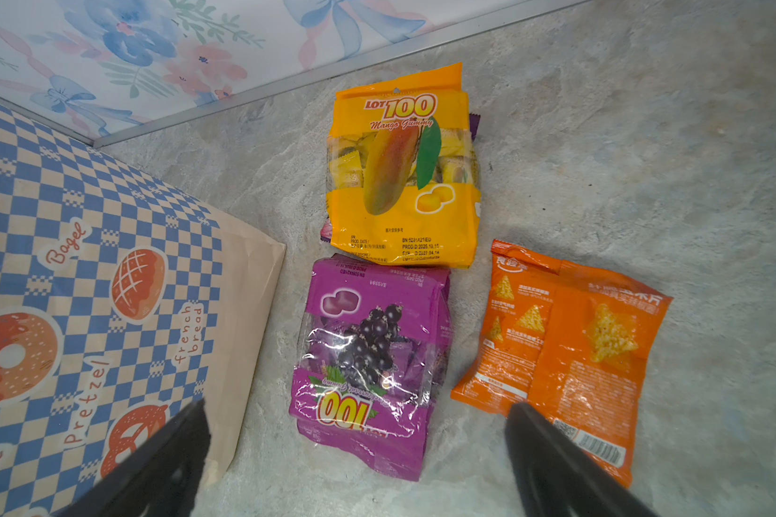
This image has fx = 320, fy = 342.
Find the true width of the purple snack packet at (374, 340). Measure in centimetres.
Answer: Approximately 13 centimetres.
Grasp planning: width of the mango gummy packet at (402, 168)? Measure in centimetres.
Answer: Approximately 14 centimetres.
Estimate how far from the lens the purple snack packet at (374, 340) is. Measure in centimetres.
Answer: Approximately 28 centimetres.
